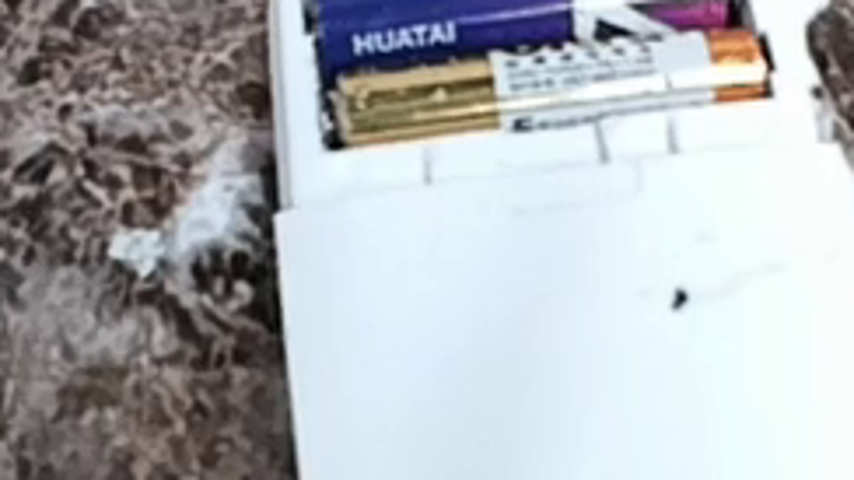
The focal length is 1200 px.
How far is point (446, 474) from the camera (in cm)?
10.0
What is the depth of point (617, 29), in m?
0.116
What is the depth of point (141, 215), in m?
0.122
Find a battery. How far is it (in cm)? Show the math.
Pixel: (558, 85)
Opposite edges: (338, 116), (765, 57)
Span in pixels = √((765 - 338)² + (116 - 57)²) = 431 px
True span ≈ 4.2 cm
Depth = focal length · true span / span in pixels = 1200 · 4.2 / 431 = 11.7 cm
